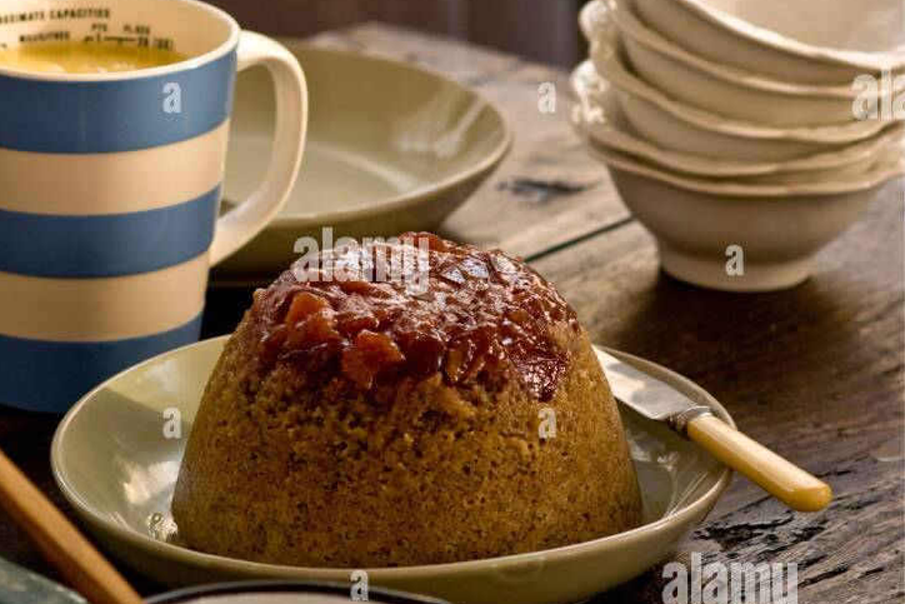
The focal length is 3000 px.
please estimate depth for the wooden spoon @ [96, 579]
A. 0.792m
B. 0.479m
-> A.
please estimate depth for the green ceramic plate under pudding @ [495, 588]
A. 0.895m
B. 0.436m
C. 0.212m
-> A.
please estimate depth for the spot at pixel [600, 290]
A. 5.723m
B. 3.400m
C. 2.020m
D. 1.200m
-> D.
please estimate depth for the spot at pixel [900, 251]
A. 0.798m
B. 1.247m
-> B.
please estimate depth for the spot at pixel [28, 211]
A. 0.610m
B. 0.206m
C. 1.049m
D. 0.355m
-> C.
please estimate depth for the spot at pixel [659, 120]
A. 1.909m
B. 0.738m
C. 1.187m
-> C.
